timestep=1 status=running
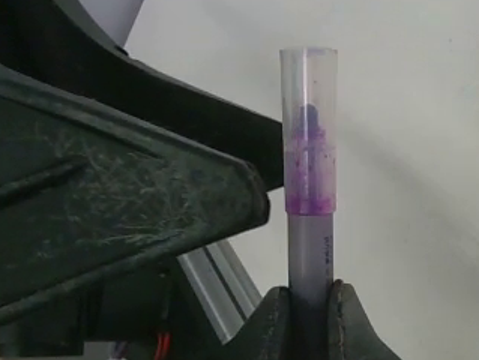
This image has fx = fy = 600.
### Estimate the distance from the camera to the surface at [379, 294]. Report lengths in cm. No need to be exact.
31

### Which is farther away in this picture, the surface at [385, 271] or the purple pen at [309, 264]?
surface at [385, 271]

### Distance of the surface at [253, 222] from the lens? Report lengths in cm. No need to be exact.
12

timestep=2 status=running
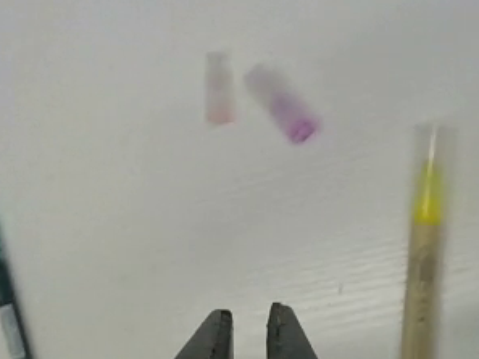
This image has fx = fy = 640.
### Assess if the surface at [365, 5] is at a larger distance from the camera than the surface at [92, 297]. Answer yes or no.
No.

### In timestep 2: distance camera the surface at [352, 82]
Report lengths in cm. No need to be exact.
27

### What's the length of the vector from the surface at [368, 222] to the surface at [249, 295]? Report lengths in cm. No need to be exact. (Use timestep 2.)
6

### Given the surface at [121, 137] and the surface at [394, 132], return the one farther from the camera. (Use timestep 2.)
surface at [121, 137]

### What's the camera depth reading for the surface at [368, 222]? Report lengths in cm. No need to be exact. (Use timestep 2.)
26

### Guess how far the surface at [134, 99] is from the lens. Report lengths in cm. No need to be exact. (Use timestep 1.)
20

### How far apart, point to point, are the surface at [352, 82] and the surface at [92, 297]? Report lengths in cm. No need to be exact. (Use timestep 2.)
17

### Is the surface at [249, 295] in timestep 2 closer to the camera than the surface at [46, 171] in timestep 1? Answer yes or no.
No.

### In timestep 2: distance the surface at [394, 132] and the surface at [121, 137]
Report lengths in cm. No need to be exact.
14

